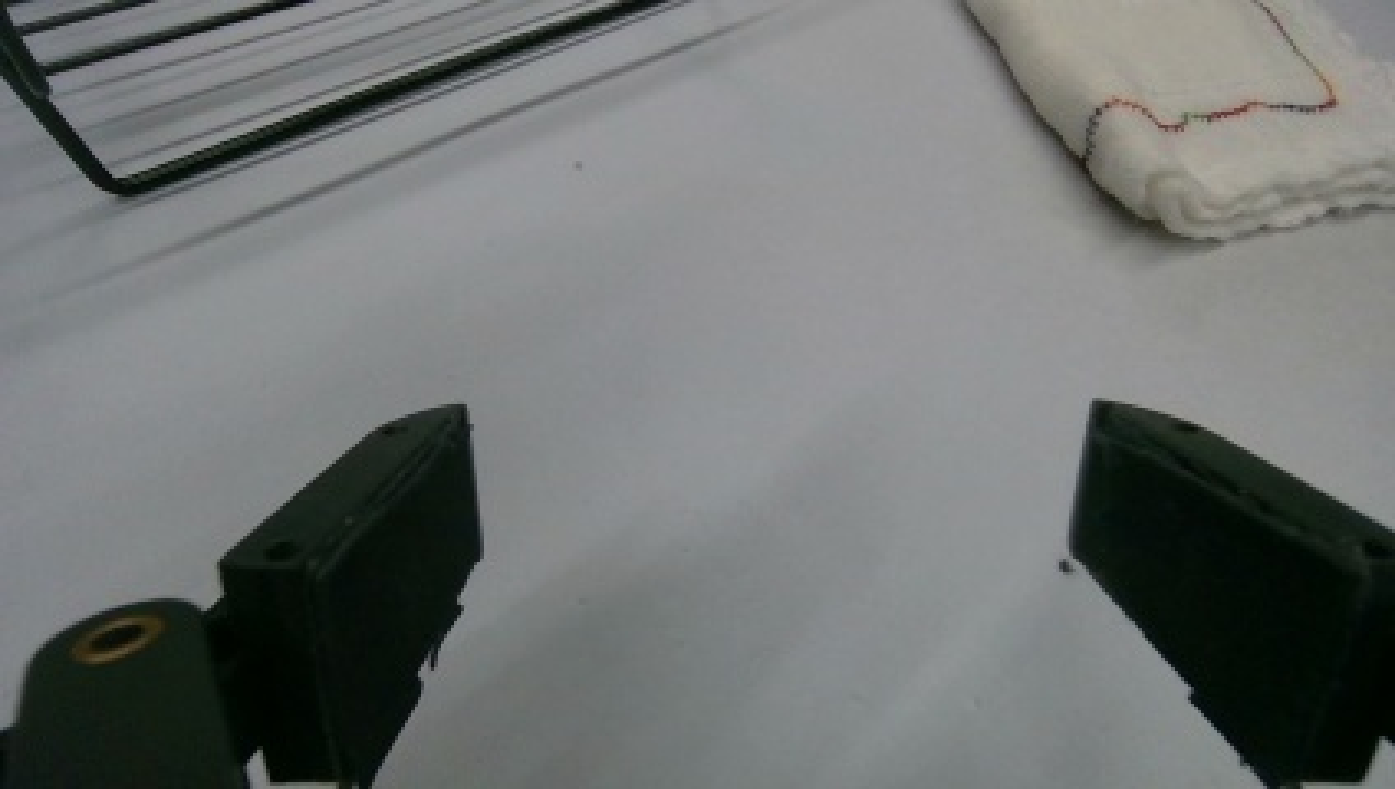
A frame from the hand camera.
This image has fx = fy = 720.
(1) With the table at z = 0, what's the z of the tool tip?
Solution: approx. 3.4cm
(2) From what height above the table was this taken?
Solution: approx. 13.1cm
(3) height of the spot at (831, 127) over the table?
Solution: approx. 0.0cm
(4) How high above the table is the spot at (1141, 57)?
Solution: approx. 1.8cm
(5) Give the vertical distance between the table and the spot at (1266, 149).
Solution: approx. 1.6cm
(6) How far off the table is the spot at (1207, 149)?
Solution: approx. 1.6cm
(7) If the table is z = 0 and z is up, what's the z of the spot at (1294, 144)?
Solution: approx. 1.5cm
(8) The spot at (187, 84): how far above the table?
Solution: approx. 0.0cm
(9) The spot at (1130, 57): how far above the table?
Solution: approx. 1.9cm
